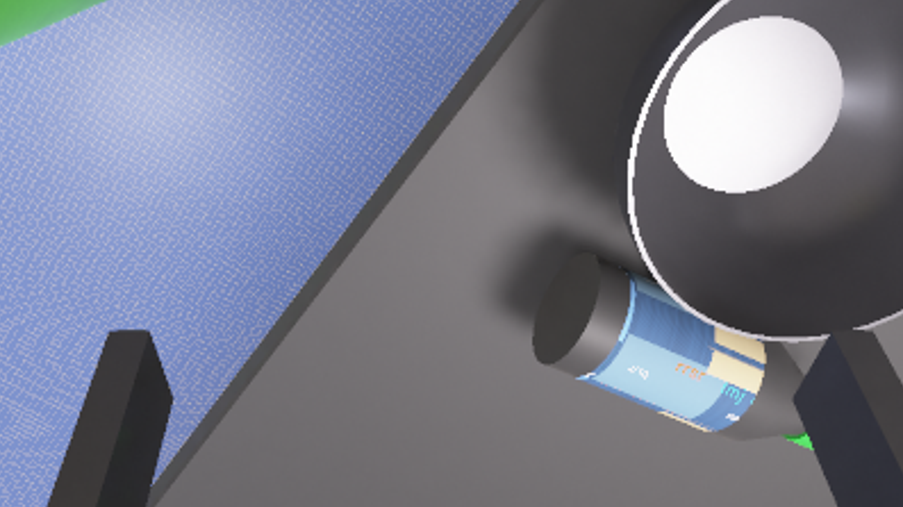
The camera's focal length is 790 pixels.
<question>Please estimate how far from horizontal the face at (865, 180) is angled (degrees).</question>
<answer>48 degrees</answer>
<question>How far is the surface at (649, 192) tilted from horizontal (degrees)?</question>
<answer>50 degrees</answer>
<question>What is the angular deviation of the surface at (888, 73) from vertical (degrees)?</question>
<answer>45 degrees</answer>
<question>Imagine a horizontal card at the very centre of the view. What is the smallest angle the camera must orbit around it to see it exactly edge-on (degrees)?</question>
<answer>64 degrees</answer>
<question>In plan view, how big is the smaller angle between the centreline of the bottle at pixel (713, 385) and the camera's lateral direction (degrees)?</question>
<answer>28 degrees</answer>
